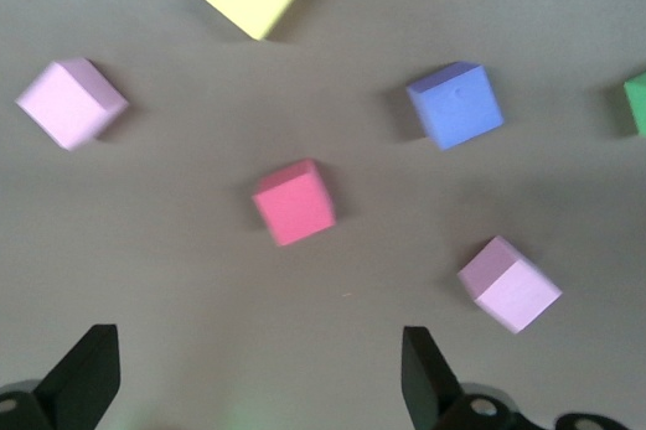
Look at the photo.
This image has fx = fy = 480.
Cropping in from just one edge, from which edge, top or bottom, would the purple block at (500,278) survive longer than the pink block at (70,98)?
top
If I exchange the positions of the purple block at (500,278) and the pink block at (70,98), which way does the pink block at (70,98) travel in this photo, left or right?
right
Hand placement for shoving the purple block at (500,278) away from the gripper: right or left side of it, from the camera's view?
left
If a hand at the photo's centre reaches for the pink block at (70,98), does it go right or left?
left
